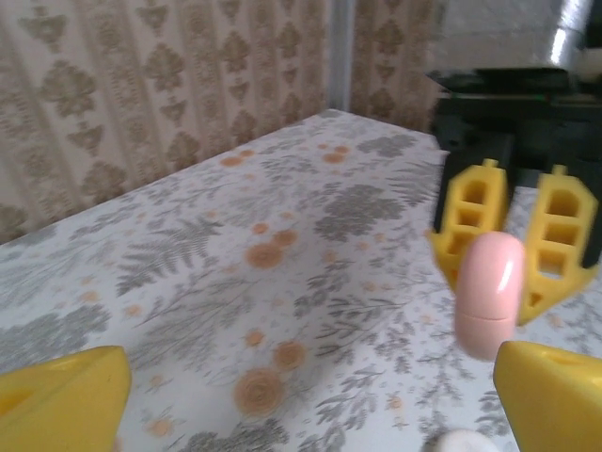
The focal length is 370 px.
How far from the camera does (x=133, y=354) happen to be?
1.089 feet

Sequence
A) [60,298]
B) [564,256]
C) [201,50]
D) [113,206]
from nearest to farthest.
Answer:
[564,256] → [60,298] → [113,206] → [201,50]

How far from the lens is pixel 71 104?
478mm

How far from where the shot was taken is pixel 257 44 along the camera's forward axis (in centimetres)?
67.3

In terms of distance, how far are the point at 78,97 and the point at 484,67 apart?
0.529m

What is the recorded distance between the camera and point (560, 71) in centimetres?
10.4

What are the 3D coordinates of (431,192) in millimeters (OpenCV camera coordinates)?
(194, -52, 559)

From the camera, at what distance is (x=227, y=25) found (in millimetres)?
612

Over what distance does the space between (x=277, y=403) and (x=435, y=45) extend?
0.276 metres

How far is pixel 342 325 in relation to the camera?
14.07 inches

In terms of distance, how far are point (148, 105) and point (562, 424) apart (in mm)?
607

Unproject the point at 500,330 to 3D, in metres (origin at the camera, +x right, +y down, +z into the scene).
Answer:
(0.067, 0.035, 0.124)

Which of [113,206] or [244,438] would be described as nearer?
[244,438]

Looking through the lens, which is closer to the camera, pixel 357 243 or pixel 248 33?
pixel 357 243

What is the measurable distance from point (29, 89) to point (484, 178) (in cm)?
51.7

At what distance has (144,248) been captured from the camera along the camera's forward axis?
457 millimetres

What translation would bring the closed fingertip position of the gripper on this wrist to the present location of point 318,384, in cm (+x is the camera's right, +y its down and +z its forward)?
(1.0, 9.8, 21.3)

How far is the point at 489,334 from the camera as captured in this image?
4.90 inches

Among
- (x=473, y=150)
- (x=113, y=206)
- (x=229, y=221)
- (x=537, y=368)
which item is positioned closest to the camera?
(x=537, y=368)

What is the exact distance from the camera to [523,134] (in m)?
0.159

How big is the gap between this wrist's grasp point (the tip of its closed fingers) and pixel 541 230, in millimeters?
110

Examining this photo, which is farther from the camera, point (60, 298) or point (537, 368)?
point (60, 298)

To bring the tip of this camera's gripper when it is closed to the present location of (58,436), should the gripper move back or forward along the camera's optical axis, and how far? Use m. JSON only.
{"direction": "back", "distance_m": 0.024}

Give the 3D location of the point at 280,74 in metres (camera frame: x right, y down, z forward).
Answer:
(-0.048, -0.310, 0.747)

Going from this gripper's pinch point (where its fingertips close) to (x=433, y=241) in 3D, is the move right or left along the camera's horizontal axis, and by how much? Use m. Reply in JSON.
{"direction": "right", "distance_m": 0.058}

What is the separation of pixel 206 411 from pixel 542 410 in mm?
271

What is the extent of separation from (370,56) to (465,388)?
716mm
